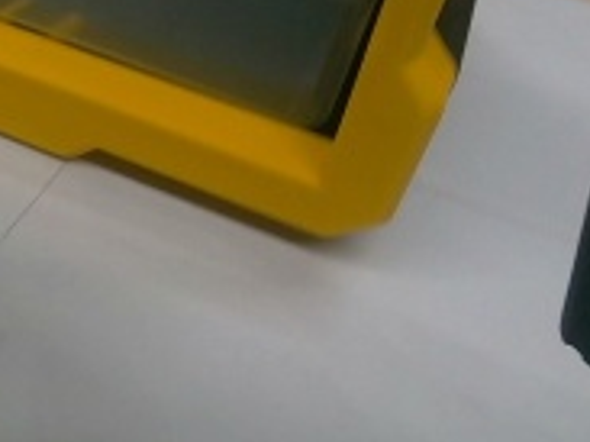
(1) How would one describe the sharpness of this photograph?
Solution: Soft and somewhat blurry.
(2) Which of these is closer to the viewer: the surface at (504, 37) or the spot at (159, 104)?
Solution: the spot at (159, 104)
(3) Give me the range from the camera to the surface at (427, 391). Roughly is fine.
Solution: 0.15 m
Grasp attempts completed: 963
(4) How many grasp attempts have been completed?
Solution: A total of 963 grasp attempts have been completed.
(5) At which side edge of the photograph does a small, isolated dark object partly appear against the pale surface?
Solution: The right edge.
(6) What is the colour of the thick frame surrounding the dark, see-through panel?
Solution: The frame is yellow.
